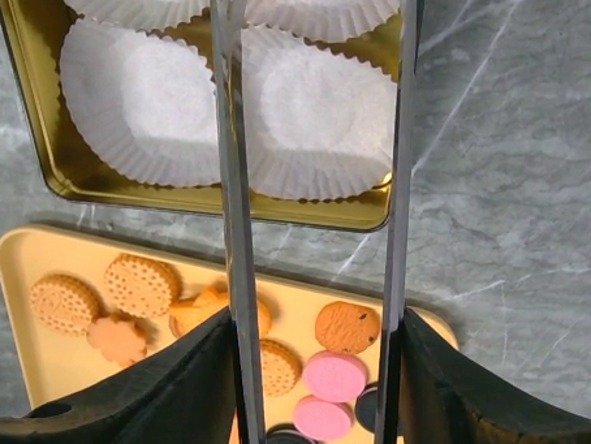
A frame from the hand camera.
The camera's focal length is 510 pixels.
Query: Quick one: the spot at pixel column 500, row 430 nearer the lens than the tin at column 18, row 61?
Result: yes
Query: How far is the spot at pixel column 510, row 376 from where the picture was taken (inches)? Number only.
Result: 13.0
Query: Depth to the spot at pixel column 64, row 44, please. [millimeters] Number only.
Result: 257
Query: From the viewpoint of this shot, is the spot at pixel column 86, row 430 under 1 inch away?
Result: no
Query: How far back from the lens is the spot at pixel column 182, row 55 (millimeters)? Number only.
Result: 250
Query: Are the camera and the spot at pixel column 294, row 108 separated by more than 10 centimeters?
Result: yes
